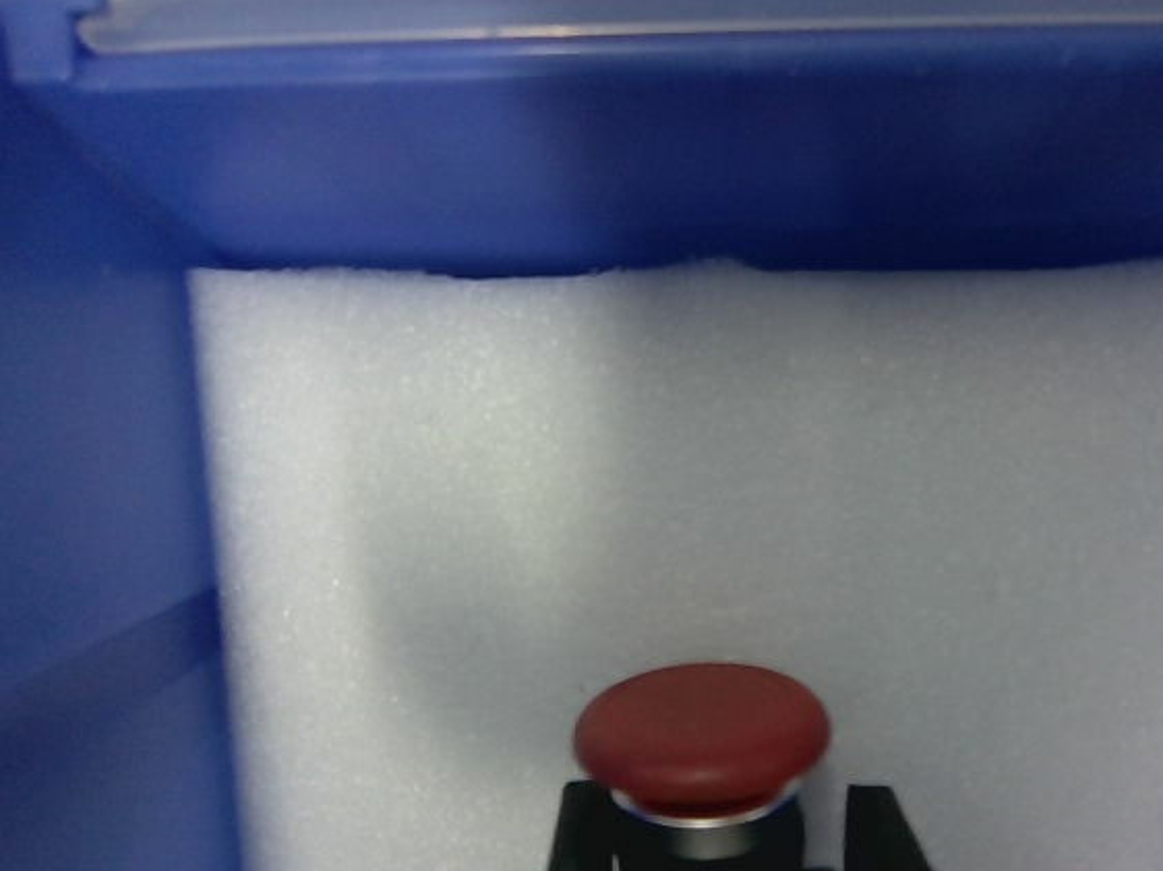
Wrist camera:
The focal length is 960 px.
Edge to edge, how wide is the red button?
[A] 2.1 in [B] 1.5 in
B
